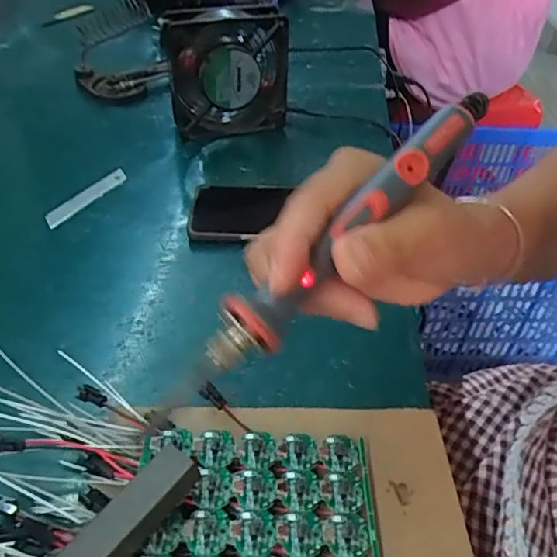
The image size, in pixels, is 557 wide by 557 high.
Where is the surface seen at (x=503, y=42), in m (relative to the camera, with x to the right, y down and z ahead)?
(0.504, -0.529, 1.219)

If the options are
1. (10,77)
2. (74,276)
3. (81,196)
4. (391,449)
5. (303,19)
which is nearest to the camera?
(391,449)

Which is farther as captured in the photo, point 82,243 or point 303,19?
point 303,19

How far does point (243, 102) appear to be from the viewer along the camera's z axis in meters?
0.58

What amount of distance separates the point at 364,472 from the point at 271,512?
2.16 inches

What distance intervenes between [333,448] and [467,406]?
21.1 cm

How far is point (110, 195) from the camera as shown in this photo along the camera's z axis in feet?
1.68

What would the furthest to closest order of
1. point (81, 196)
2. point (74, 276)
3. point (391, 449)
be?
point (81, 196), point (74, 276), point (391, 449)

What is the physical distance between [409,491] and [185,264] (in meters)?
0.24

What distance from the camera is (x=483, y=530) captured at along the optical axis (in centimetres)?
38.5

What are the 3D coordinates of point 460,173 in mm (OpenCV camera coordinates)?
(459, -265, 1374)

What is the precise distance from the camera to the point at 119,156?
55.4 cm

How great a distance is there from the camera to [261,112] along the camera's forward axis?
0.60 m

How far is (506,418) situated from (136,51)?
0.64 metres

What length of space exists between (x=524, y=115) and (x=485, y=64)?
0.974ft

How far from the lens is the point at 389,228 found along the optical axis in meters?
0.22

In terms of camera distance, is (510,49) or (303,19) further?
(510,49)

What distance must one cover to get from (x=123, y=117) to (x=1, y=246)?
9.76 inches

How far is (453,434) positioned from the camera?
44.8cm

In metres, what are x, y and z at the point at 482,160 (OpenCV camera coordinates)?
(0.516, -0.297, 1.376)

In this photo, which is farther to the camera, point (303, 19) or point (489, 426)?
point (303, 19)

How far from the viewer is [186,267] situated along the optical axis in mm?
432

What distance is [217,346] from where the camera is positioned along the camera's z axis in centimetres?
20.6
